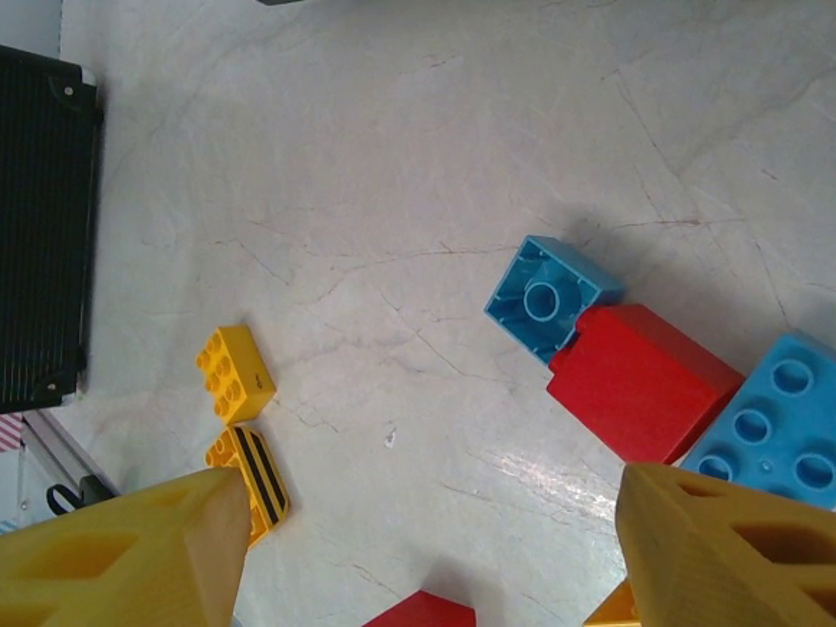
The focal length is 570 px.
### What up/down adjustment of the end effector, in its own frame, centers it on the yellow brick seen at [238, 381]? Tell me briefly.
Move 0.114 m down.

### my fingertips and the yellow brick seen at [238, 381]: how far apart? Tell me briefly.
About 0.242 m straight-line.

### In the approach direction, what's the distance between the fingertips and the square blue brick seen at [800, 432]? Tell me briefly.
Close to 0.041 m.

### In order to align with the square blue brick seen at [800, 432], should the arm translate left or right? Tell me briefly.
The square blue brick seen at [800, 432]? right.

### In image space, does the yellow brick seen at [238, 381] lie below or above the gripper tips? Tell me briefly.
In the frame, the yellow brick seen at [238, 381] is above the gripper tips.

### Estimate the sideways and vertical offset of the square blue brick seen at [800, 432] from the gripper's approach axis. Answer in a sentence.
It's 0.092 m right and 0.022 m down in the gripper's frame.

